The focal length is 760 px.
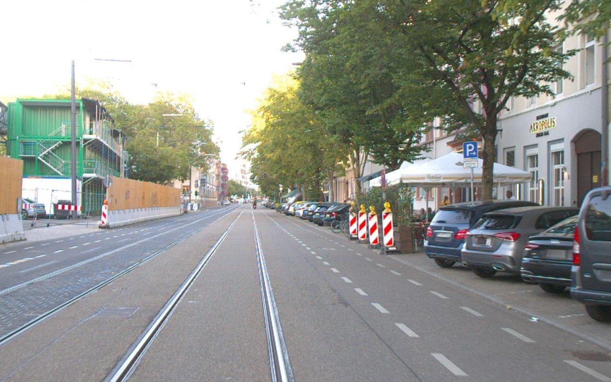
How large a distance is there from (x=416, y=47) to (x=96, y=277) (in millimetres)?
10057

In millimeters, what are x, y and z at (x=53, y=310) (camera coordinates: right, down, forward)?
(-3603, 1634, 10636)

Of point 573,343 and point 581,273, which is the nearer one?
point 573,343

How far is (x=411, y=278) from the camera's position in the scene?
1601cm

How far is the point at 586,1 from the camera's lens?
9.77 metres

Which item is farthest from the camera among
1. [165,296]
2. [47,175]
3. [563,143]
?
[47,175]

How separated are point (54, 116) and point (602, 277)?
5501cm

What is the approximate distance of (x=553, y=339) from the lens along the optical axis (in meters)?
9.42

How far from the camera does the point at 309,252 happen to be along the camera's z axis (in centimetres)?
2298

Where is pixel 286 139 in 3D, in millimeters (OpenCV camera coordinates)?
(-1429, -3687, 57439)

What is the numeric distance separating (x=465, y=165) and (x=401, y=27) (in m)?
4.12

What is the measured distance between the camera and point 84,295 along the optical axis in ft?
40.7

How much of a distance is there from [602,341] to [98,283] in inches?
349

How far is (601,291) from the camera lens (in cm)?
995

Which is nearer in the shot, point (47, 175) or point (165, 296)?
point (165, 296)

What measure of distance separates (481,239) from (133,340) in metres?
9.05

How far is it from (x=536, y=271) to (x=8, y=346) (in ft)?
28.3

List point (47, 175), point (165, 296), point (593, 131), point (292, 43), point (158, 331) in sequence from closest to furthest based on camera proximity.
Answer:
point (158, 331) → point (165, 296) → point (593, 131) → point (292, 43) → point (47, 175)

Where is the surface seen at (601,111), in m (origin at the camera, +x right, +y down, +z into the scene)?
(9.09, -2.33, 23.96)

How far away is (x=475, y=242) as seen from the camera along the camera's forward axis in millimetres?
15571

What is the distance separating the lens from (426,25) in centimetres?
1913

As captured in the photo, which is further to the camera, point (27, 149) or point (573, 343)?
point (27, 149)

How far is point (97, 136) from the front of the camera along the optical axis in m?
57.4
